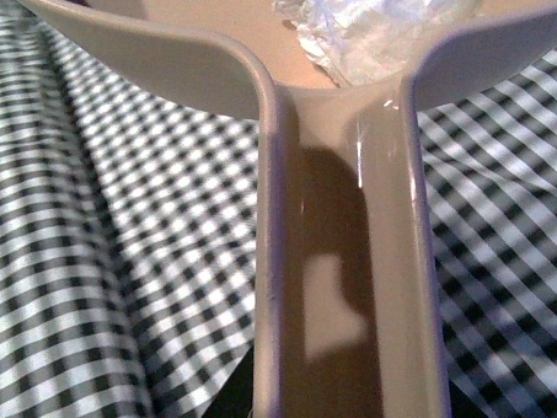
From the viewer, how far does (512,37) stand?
9.8cm

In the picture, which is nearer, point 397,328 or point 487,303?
point 397,328

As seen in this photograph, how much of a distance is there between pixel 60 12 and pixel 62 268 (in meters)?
0.27

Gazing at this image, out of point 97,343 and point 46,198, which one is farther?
point 46,198

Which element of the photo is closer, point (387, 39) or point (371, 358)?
point (371, 358)

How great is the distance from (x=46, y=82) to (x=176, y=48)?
1.614ft

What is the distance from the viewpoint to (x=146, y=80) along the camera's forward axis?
4.74 inches

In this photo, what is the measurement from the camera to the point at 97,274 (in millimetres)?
350

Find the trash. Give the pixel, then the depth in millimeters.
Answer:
(370, 3), 140 millimeters

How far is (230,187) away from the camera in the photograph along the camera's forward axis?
0.41 meters

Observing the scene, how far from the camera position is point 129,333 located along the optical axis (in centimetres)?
33.2

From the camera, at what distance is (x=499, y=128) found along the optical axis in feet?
1.15

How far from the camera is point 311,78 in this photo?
15.4 cm

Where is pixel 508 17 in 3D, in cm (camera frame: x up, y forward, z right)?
(3.5, 9.1, 4.2)

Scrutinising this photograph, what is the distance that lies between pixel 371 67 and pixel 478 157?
0.764 ft

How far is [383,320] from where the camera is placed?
87 millimetres

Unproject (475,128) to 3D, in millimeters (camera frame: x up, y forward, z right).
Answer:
(58, 357, 142)

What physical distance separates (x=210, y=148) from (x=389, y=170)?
36.0cm
